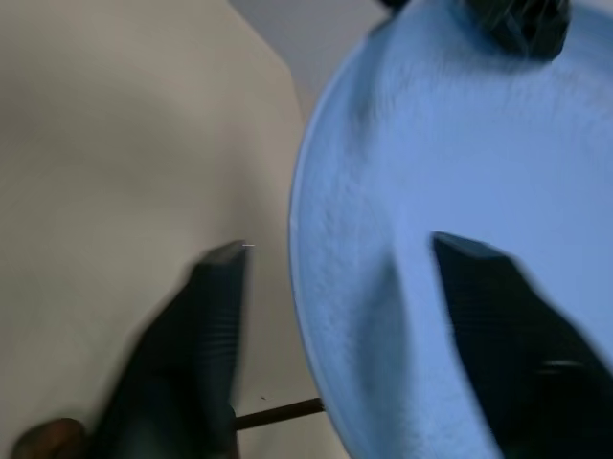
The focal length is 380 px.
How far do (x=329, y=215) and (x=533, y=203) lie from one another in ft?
0.300

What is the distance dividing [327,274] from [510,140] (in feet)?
0.326

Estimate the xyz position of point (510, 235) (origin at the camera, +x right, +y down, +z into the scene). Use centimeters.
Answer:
(7.6, 0.2, 13.7)

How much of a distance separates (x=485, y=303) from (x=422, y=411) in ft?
0.155

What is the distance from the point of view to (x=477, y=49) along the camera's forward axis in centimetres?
13.8

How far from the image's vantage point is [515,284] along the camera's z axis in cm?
7.5

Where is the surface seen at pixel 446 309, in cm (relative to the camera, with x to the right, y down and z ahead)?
(3.4, 1.9, 8.8)

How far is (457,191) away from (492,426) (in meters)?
0.081

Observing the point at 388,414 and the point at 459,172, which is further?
the point at 459,172

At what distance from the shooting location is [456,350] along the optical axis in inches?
3.30

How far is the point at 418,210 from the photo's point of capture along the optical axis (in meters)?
0.124

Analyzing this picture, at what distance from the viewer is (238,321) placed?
0.086 metres

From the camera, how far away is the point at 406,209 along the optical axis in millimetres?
122

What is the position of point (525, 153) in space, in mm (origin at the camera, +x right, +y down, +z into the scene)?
(88, -30, 147)

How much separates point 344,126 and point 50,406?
0.196 metres

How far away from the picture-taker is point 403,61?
0.121 meters

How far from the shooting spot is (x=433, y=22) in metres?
0.126

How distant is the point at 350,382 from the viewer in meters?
0.093

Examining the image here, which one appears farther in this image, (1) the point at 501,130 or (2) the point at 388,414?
(1) the point at 501,130

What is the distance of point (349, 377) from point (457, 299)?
33 millimetres
